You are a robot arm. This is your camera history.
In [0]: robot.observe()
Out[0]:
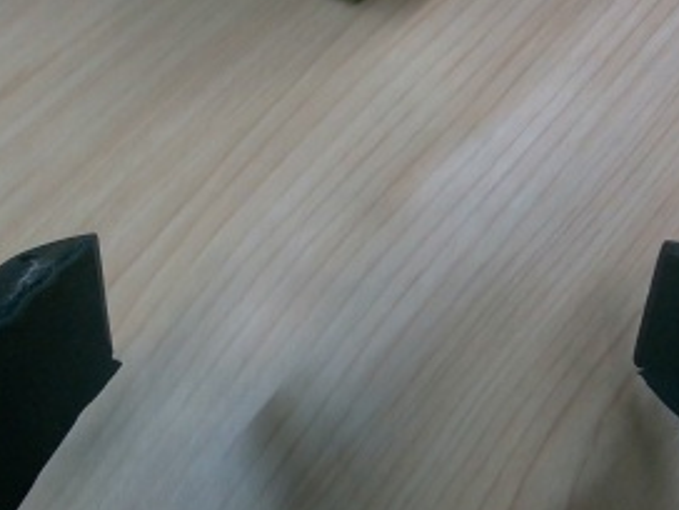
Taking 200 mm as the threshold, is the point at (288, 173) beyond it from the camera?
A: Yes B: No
B

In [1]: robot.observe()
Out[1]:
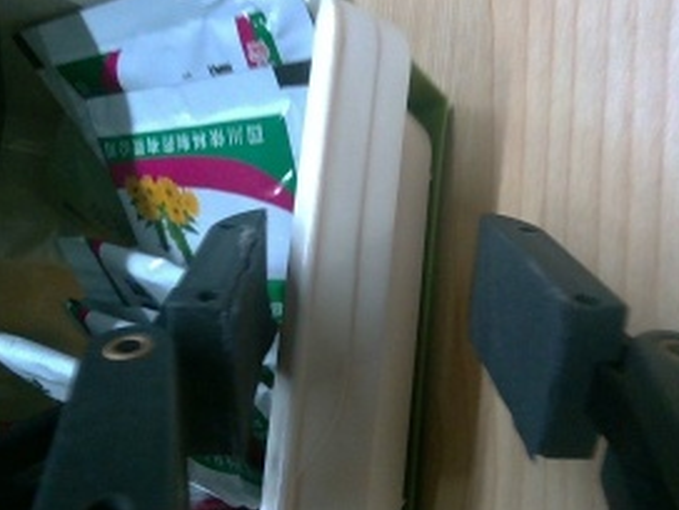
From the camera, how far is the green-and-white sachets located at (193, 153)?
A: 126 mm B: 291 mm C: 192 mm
A

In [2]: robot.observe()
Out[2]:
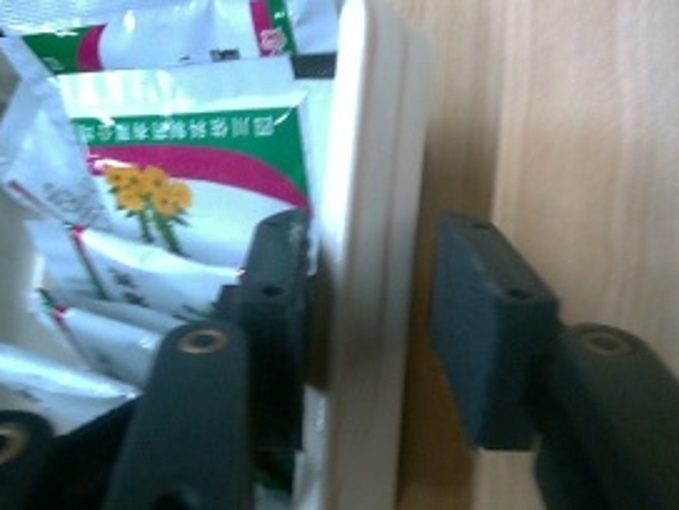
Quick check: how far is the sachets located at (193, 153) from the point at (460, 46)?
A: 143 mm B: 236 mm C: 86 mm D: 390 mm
C

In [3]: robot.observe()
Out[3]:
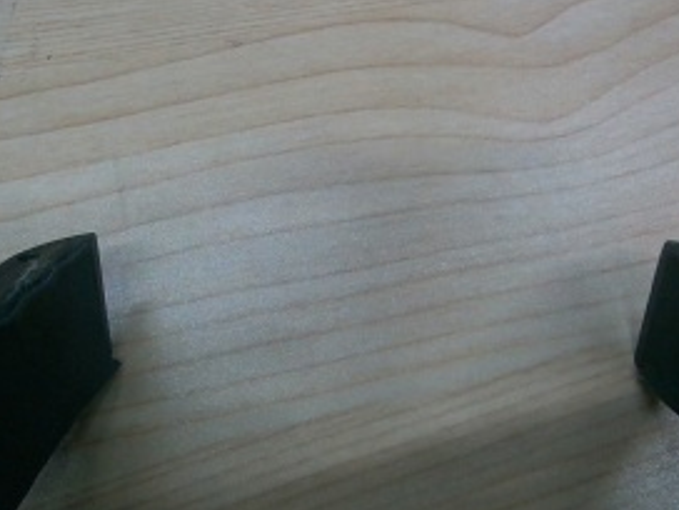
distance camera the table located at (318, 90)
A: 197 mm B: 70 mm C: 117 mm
C

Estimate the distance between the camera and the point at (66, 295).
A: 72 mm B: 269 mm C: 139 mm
A

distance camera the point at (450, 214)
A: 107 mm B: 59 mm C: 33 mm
A

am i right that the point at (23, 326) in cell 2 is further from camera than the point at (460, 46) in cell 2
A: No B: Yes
B

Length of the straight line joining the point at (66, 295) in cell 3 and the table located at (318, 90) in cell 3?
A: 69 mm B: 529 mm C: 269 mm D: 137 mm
A

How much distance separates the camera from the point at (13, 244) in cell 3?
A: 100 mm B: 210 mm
A

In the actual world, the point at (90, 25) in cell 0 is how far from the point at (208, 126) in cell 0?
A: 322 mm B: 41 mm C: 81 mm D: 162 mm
C

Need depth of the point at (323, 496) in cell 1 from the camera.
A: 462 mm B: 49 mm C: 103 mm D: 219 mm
C

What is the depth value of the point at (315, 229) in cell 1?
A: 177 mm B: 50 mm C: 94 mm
C

